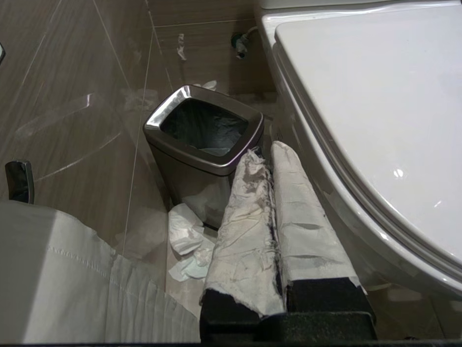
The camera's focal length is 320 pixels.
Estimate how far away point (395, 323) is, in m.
0.691
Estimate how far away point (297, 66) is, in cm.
49.1
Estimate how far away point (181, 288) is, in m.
0.765
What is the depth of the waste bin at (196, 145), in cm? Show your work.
Real size ≈ 28.2 cm
Edge pixels: (171, 197), (222, 94)
Size in pixels = √((222 - 171)² + (197 - 94)²) = 115 px
Depth = focal length × real size / size in pixels = 320 × 28.2 / 115 = 78.5 cm
